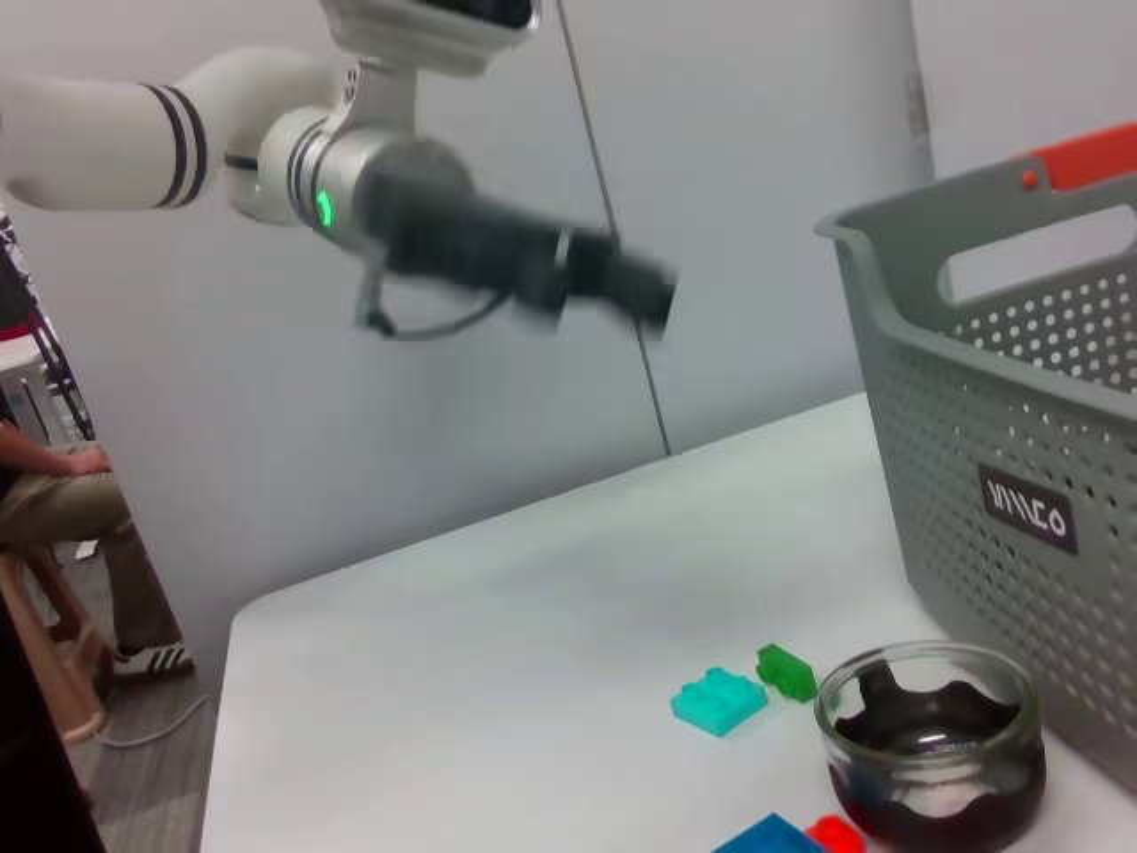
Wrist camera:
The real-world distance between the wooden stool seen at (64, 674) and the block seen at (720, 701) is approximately 239 cm.
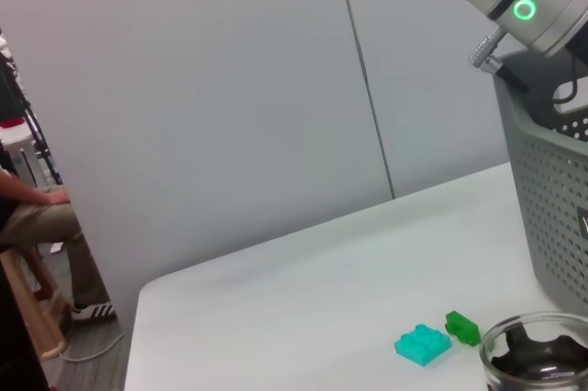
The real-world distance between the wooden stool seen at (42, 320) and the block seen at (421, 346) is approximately 238 cm.
